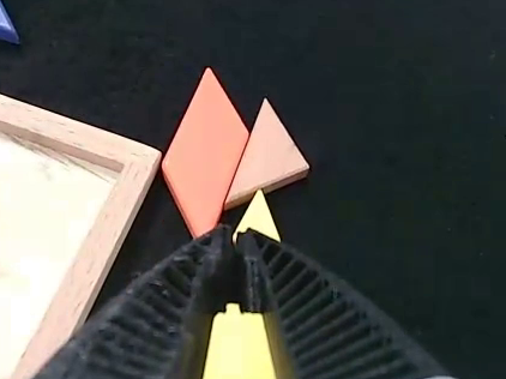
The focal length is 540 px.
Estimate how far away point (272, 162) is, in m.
0.190
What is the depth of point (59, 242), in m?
0.169
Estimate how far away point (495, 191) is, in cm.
21.1
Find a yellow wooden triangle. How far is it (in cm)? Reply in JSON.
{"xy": [235, 378], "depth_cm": 15.8}
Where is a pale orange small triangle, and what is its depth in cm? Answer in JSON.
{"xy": [266, 160], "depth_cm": 19.0}
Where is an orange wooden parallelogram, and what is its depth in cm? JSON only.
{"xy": [204, 152], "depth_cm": 18.9}
